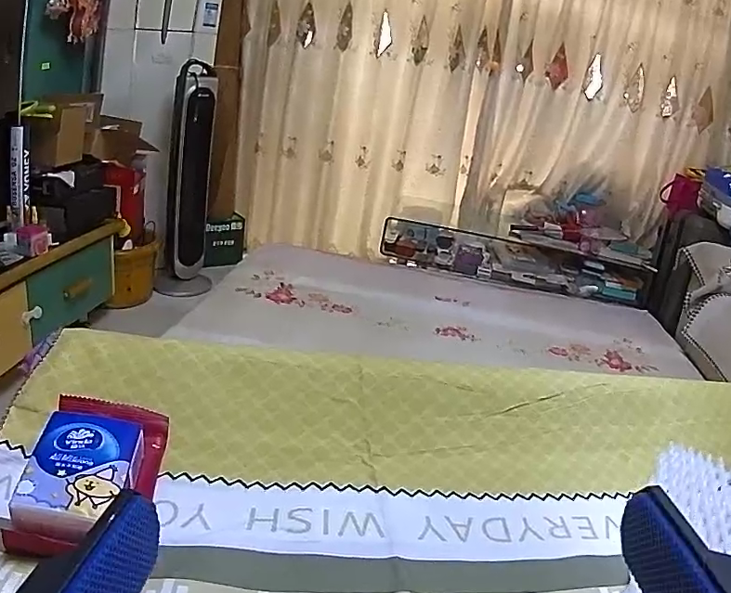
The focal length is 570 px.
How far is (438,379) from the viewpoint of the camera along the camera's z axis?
1.270 ft

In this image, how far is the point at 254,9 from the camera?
2544 millimetres

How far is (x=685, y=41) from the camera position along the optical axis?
7.625ft

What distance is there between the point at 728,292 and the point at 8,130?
2587 millimetres

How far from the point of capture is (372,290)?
220.8cm

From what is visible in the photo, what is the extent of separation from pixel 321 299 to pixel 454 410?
169.0 centimetres

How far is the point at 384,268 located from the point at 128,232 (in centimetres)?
109.3

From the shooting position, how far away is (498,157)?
2.760 m

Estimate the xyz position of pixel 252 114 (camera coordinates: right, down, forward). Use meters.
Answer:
(-0.564, -0.911, 2.717)

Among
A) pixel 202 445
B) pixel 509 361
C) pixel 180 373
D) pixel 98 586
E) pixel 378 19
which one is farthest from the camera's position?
pixel 378 19

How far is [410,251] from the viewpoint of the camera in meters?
2.618

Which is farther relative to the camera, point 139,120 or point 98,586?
point 139,120

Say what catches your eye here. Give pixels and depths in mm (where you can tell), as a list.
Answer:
- green patterned cloth (389,398): 365 mm
- white foam net sleeve (719,500)

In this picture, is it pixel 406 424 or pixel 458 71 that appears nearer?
pixel 406 424

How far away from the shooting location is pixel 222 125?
255.9 centimetres

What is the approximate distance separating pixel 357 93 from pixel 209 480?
8.595 feet

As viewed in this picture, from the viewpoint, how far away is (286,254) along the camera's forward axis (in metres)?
2.526

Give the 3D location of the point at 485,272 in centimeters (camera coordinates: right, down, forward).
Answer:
(53.4, -11.1, 252.3)
